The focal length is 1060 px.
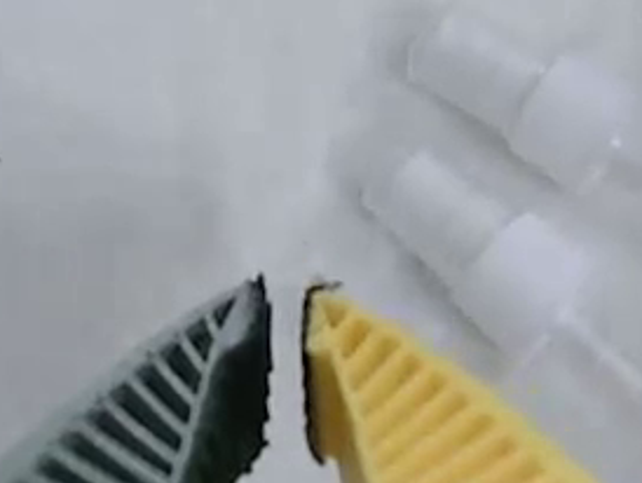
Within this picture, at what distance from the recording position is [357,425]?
0.115 metres

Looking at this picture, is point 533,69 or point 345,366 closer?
point 345,366

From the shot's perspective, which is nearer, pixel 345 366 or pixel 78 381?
pixel 345 366

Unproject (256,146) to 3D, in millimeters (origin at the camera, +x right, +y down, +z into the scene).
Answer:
(-12, -17, 192)

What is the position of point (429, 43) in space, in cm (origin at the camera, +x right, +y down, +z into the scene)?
(2.0, -3.7, 19.5)

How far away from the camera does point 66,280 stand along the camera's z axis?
0.612 ft

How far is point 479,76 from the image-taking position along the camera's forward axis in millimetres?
194

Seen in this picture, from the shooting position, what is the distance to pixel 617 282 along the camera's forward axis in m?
0.186

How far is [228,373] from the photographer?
0.394 feet

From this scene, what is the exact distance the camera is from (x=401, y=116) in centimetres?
19.3

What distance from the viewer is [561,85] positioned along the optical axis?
0.632ft

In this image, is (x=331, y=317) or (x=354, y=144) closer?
(x=331, y=317)

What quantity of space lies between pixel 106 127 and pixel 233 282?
0.121 feet

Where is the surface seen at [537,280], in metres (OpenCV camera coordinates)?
(0.037, 0.006, 0.183)

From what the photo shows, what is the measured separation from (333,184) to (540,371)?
4.7 centimetres

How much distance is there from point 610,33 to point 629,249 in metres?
0.041

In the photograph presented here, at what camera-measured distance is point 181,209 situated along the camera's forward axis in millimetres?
189

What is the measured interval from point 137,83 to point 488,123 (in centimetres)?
6.5

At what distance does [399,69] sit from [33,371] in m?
0.083

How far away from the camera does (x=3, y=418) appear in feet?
0.596
